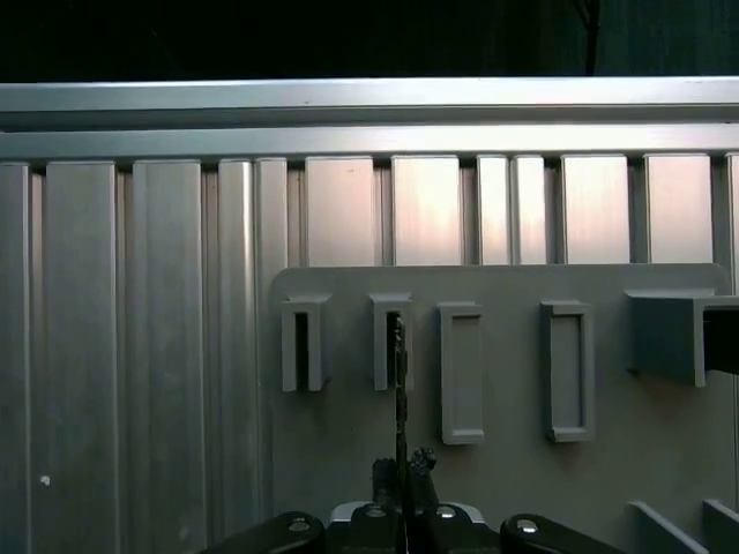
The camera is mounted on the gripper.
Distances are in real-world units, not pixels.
Prompt: What's the length of the vector from point (521, 495) to point (21, 261)?
Response: 25.0 cm

Prompt: What is the distance between point (427, 308) and point (510, 412), measured point to point?
Response: 6.0 cm

Prompt: Point (521, 495) — depth?
Response: 20.4 cm

Prompt: distance from camera to point (427, 308)?
Response: 20.3 cm

Prompt: What's the depth of point (368, 260) in this frame?
Response: 20.9 cm

Prompt: Please tell me the depth of point (21, 261) as seen from the camera.
Response: 20.6 cm

Prompt: How far from the camera would you say point (510, 412) is?
Response: 20.4 cm

